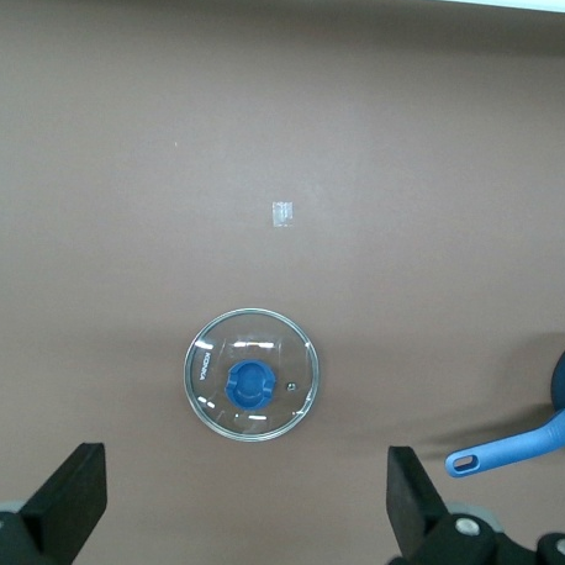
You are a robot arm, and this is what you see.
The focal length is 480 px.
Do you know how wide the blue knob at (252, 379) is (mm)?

53

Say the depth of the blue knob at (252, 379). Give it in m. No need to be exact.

0.57

